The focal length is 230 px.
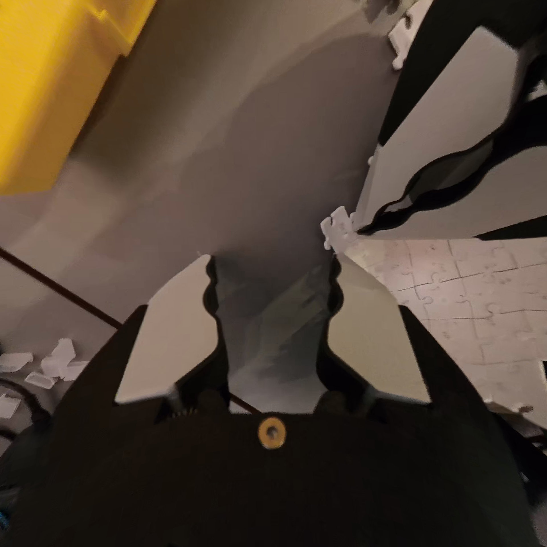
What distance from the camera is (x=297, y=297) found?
0.172 m

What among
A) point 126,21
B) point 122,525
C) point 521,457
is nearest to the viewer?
point 122,525

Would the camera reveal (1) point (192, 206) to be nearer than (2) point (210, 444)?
No

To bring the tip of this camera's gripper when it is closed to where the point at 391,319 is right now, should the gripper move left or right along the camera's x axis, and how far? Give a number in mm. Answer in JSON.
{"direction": "right", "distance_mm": 42}

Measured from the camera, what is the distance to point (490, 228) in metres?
0.092

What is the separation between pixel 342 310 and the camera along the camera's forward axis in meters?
0.085

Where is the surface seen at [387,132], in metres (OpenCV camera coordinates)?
(0.046, -0.057, 0.093)

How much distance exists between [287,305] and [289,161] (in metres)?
0.099

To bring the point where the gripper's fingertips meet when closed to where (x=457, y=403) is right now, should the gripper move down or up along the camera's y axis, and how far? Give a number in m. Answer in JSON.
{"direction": "down", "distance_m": 0.043}

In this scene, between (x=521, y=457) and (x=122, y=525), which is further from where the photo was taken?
(x=521, y=457)

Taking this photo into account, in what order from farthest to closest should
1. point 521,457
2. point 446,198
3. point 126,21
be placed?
point 521,457
point 446,198
point 126,21

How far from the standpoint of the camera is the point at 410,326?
0.261ft

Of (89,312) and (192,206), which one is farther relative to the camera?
(89,312)

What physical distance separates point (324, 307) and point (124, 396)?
14.5cm

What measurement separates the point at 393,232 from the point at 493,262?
0.072 metres

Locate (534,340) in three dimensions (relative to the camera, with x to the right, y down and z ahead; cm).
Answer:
(13.9, 3.5, 12.2)

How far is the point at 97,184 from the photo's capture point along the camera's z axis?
0.122m

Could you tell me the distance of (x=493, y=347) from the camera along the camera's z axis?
0.133m

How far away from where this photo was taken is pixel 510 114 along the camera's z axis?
0.068 meters

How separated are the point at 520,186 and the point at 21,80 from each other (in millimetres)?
159

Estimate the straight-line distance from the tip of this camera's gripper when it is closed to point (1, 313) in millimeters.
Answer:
174

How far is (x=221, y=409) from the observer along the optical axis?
56 millimetres

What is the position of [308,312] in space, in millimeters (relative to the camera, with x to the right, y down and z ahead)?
(27, 30, 179)

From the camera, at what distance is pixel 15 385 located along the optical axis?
0.152 metres

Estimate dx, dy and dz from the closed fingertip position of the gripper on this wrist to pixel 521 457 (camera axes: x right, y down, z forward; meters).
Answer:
(0.250, 0.195, 0.088)

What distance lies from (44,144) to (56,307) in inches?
4.51

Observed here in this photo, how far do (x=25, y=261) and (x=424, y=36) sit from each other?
202mm
